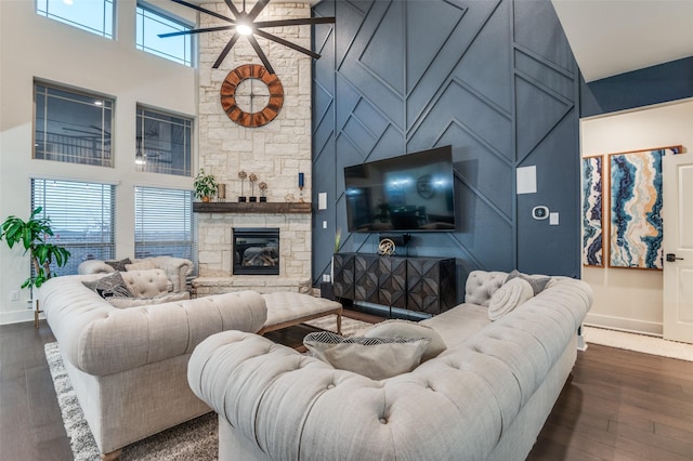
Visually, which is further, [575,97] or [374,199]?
[374,199]

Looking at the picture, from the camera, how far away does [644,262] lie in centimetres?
356

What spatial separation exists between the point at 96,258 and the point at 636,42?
21.5 feet

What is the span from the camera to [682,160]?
319 cm

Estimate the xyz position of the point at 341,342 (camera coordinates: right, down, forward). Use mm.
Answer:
(-16, 371, 1084)

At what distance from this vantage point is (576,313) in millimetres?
1684

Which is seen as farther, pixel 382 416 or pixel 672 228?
pixel 672 228

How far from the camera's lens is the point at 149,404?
1573 mm

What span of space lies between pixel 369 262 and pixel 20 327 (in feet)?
13.8

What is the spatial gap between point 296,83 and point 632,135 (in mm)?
4859

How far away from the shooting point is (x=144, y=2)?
5258 millimetres

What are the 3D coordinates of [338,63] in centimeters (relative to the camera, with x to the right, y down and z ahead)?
(-13, -271, 530)

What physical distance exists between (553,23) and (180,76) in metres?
5.43

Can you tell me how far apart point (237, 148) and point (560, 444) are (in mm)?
5622

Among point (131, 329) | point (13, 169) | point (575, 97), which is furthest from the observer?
point (13, 169)

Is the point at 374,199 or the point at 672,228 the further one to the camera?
the point at 374,199

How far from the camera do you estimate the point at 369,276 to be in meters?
4.27

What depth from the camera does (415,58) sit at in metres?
4.31

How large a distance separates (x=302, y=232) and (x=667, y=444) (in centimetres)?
477

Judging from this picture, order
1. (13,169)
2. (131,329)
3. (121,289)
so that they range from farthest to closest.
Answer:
(13,169)
(121,289)
(131,329)

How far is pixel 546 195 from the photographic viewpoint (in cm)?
328

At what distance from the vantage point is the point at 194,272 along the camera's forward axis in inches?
227

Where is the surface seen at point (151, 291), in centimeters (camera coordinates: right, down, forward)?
(-214, 67, 358)
